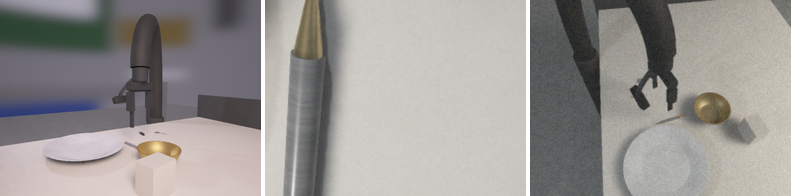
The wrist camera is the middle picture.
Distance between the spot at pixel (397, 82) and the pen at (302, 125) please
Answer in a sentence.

As the crow flies, the spot at pixel (397, 82) to the pen at (302, 125) is 2.9 centimetres.

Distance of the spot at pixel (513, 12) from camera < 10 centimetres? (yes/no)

no

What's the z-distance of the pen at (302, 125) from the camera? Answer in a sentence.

Measured from the camera, the pen at (302, 125) is 14.0 centimetres away.

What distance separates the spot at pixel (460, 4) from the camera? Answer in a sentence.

The picture puts the spot at pixel (460, 4) at a depth of 13.4 centimetres.

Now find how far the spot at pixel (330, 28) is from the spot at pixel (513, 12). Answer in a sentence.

Going straight from the spot at pixel (513, 12) to the spot at pixel (330, 28) covers 4.9 centimetres.

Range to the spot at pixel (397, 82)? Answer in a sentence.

The range from the camera to the spot at pixel (397, 82) is 14.4 centimetres.

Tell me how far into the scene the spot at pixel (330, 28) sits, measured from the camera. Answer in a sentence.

From the lens, the spot at pixel (330, 28) is about 13.8 centimetres away.

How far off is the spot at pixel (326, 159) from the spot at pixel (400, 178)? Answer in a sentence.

Going straight from the spot at pixel (400, 178) to the spot at pixel (326, 159) covers 2.4 centimetres.

